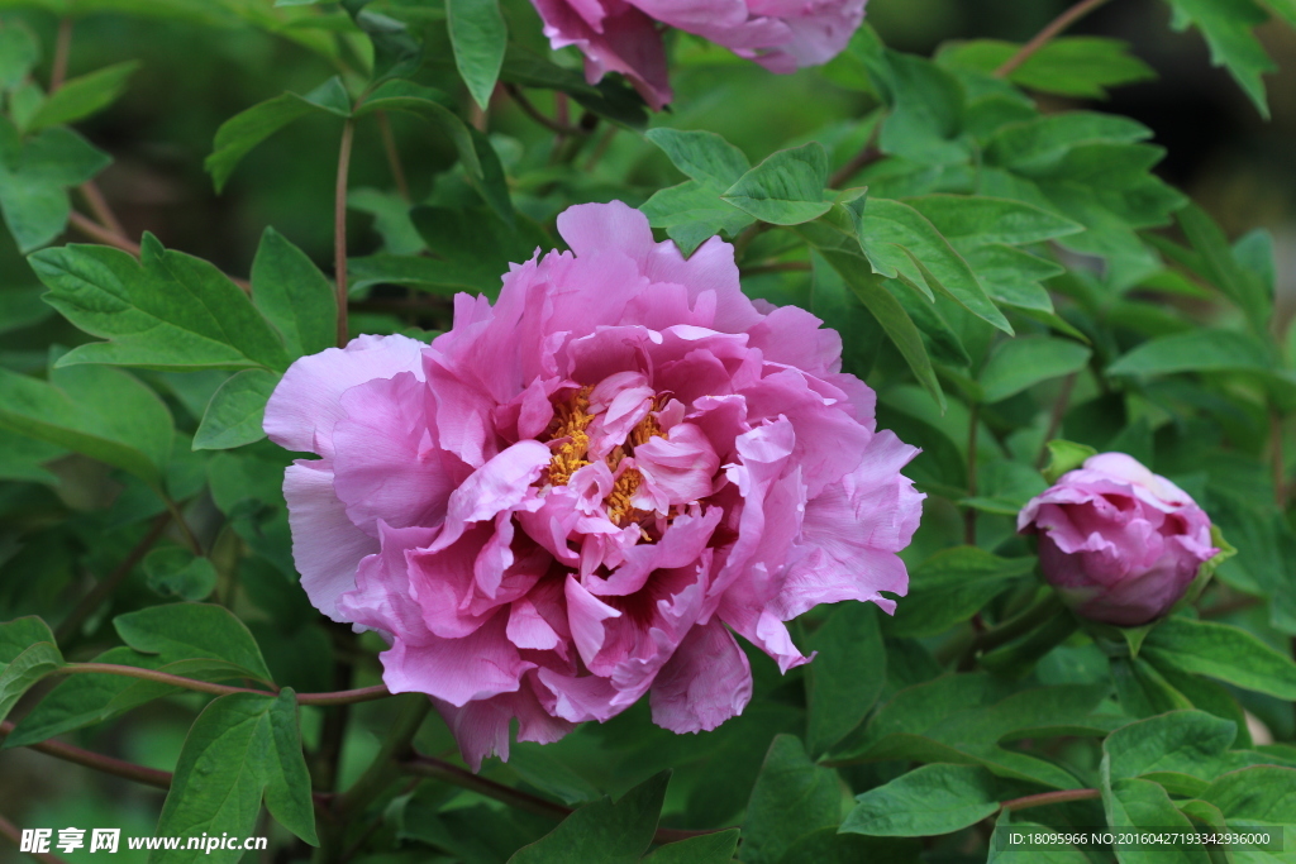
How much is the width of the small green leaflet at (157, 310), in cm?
~3.2cm
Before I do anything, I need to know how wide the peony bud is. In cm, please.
~5.1cm
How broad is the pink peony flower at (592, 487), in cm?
~15.1cm
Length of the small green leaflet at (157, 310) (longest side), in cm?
~7.3cm
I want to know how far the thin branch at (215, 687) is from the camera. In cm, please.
~42.2cm
